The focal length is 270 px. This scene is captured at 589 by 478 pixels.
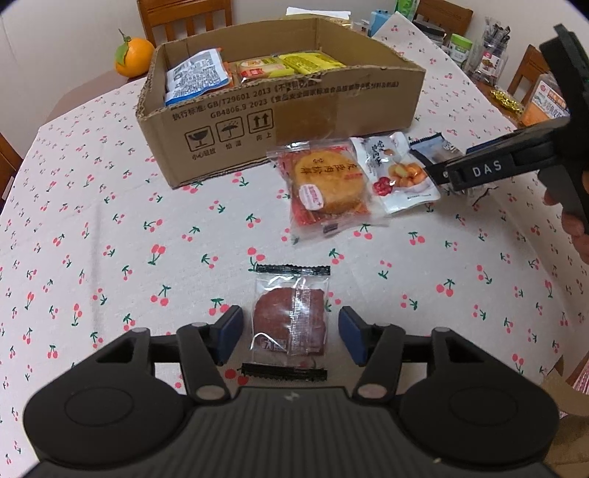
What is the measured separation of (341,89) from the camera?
0.194m

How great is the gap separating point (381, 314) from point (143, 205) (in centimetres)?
20.9

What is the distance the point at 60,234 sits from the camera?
0.654 ft

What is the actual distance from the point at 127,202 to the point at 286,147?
0.502 ft

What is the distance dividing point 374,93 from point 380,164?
0.066m

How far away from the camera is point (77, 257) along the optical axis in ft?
0.612

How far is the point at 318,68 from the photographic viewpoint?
0.910ft

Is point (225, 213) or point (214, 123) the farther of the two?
point (225, 213)

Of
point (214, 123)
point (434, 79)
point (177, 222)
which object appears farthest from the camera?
point (434, 79)

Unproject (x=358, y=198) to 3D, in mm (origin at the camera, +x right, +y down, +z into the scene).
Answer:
(49, -36, 197)

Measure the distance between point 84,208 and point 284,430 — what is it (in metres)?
0.273

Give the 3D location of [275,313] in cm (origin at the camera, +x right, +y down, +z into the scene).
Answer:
(-1.0, 4.1, 16.8)

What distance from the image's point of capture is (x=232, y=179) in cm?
22.7

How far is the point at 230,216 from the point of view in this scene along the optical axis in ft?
0.680

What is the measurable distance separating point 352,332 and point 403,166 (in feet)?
0.523

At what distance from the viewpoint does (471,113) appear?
0.312m

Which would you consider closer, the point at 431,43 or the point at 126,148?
the point at 126,148

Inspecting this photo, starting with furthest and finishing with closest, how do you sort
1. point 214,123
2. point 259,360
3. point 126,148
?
point 126,148 → point 214,123 → point 259,360

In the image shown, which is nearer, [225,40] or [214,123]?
[214,123]

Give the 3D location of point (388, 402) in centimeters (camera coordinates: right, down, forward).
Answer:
(2.4, 3.9, 5.7)

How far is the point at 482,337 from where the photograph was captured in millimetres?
155

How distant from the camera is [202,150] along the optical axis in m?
0.199

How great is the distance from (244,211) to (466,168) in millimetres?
166
